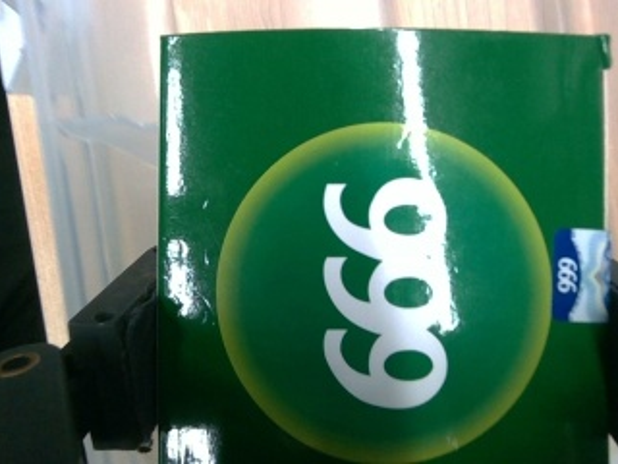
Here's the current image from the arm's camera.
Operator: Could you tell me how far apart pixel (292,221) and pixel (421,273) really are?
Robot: 0.023 m.
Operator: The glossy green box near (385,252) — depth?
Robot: 0.070 m.
